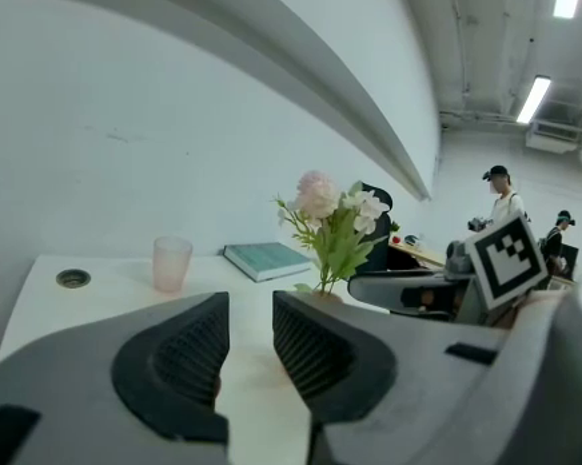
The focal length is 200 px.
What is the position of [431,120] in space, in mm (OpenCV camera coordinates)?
(2073, -1438, 2371)

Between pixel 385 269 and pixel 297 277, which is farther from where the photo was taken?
pixel 385 269

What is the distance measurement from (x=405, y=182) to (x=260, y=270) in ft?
7.734

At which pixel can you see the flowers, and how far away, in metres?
(333, 215), 0.261 metres

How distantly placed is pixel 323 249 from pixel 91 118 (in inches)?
20.35

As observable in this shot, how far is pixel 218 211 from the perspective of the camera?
1.859 feet

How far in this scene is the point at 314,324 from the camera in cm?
8.6

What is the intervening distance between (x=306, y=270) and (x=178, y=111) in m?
0.623

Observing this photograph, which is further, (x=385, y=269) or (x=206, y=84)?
(x=385, y=269)

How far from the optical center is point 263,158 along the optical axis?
0.630 meters

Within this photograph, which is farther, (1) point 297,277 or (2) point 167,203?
(1) point 297,277

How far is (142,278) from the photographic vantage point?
362 millimetres

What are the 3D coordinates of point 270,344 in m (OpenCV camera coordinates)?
(-0.029, 0.193, 0.338)

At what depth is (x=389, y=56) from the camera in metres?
0.858

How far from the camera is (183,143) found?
42.2 centimetres

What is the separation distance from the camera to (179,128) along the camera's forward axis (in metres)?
0.400

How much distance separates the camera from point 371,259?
1.251 meters

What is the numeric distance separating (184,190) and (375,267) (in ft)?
3.947
